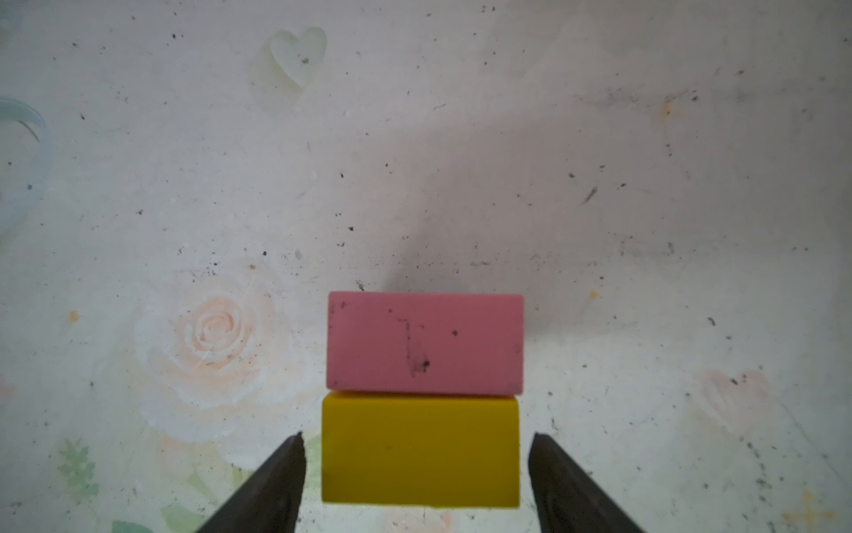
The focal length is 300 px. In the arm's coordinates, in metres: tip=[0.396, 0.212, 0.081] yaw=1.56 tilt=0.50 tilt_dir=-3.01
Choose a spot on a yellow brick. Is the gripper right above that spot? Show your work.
Yellow brick: at (409, 450)
Going straight down, the gripper lands at: (414, 452)
Error right in the picture ≈ -0.001 m
Error up in the picture ≈ 0.003 m
Picture right, in the arm's axes = (cos(yaw), sin(yaw)) = (cos(1.56), sin(1.56)) = (0.011, 1.000)
Picture up, in the arm's axes = (-sin(yaw), cos(yaw)) = (-1.000, 0.011)
Move = error right × picture right + error up × picture up = -0.001 × (0.011, 1.000) + 0.003 × (-1.000, 0.011) = (-0.003, -0.001) m
Target = tip + move = (0.396, 0.212) + (-0.003, -0.001) = (0.393, 0.211) m
Length of the move = √((-0.003)² + (-0.001)²) = 0.003 m
Lined up (within 0.02 m)? 0.003 < 0.02, so yes
